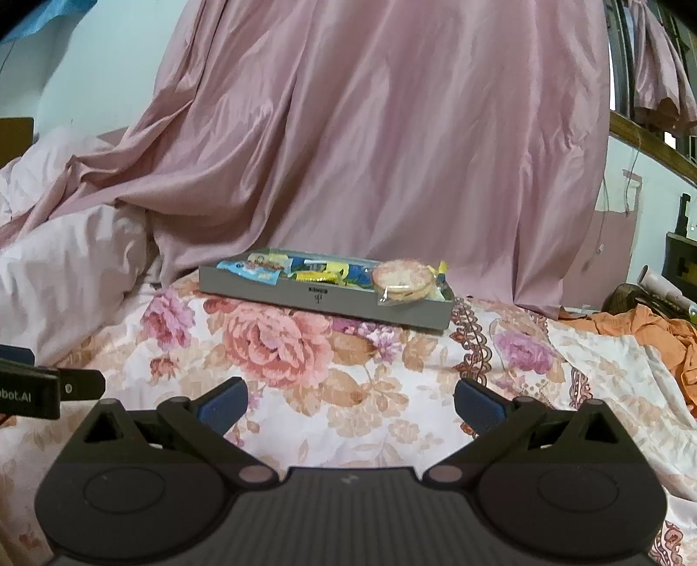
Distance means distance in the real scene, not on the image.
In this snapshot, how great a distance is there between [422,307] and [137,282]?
1.577 ft

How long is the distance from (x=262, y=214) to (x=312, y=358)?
332 millimetres

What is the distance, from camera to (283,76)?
0.520 meters

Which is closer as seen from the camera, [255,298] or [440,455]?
[440,455]

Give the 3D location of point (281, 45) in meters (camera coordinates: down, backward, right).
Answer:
(-0.542, -0.509, -0.146)

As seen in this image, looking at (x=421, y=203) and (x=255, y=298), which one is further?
(x=421, y=203)

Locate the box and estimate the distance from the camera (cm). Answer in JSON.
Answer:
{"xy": [304, 300], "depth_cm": 39.6}

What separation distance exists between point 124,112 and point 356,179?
751 mm

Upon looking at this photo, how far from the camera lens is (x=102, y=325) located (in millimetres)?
364

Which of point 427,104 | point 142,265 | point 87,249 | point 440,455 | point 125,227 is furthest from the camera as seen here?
point 427,104

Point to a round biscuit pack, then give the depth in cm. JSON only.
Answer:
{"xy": [402, 281], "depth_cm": 35.6}

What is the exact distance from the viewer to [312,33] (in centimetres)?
45.5

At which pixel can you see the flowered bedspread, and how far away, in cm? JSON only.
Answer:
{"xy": [392, 392], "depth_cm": 37.0}

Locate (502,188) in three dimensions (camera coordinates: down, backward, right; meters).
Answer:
(-0.258, -0.643, 0.345)

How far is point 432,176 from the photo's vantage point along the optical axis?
59.7 cm

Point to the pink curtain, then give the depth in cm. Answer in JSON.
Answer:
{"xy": [370, 152], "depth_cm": 61.8}

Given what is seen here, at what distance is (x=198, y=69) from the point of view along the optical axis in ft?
1.489

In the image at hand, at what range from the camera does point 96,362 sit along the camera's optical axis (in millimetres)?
334

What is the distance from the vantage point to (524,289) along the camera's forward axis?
26.97 inches

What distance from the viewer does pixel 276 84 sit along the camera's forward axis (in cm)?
53.2

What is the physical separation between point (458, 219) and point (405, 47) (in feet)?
1.353
